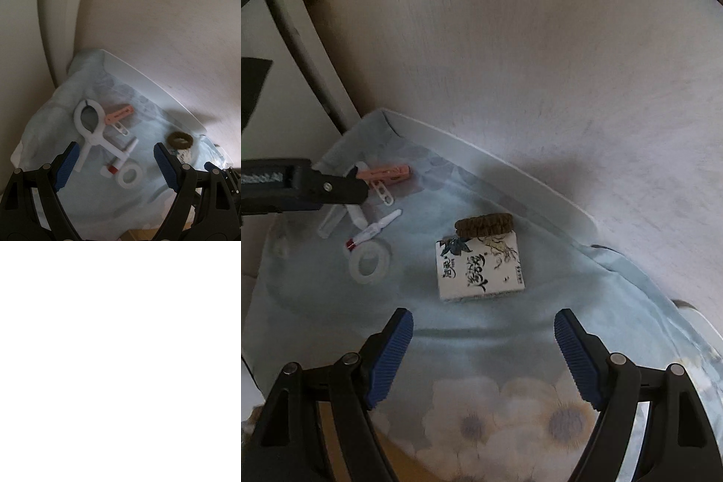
Q: distance from camera to the pink clip at column 119, row 115? Tell me briefly.
A: Its depth is about 159mm.
Q: Give me the depth of the big white clip at column 89, row 127. Tell me briefly.
A: The depth is 145mm.
Q: What's the distance from my viewpoint to the point at column 195, row 136? Tell me briefly.
A: Around 222mm.
Q: How far is it from the big white clip at column 89, row 127 over to the pink clip at column 119, row 115? Tell me briefly.
A: They're about 45mm apart.
Q: Give me the range from the camera to the point at column 113, row 216. Tell me briefly.
A: 128mm or so.
Q: quick check: the point at column 143, row 163 or the point at column 99, row 195 closer to cam? Tell me briefly.
A: The point at column 99, row 195, it seems.
Q: Give me the range from the camera to the point at column 75, row 199. Tell me briefly.
A: 116mm or so.
Q: Between the point at column 195, row 136 and the point at column 40, row 153, what's the distance? Tell me briefly.
A: Around 289mm, point to point.
